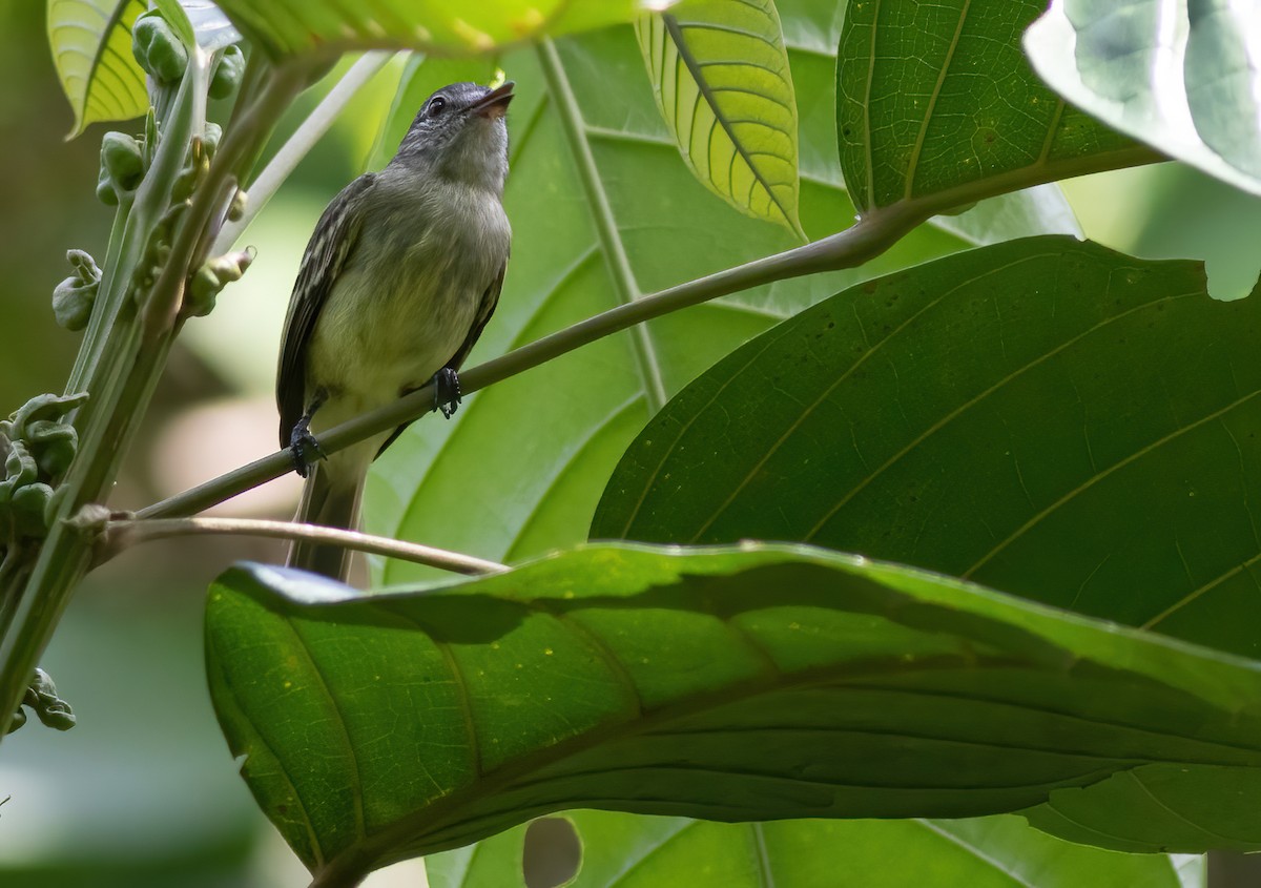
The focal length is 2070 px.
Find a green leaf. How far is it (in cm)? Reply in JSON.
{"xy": [582, 284], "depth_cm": 42.9}
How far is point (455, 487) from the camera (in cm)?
43.0
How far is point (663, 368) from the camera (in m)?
0.414
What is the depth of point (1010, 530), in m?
0.328
